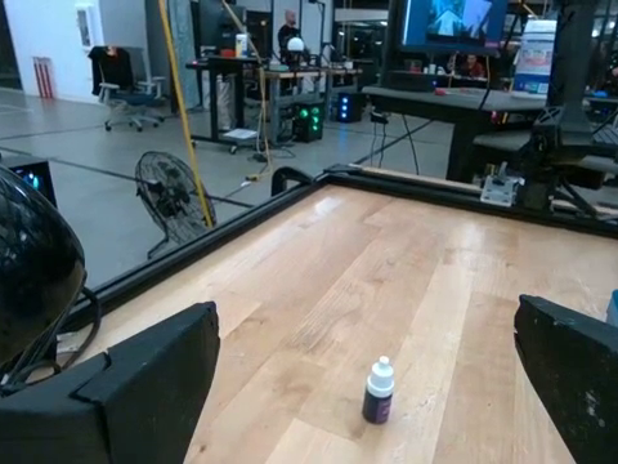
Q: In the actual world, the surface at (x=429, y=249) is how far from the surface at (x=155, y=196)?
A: 1.839 metres
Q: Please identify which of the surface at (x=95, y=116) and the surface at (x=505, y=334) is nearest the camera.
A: the surface at (x=505, y=334)
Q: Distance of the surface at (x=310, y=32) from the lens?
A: 4.239 metres
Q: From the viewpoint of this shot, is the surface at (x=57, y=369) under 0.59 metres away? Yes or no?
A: yes
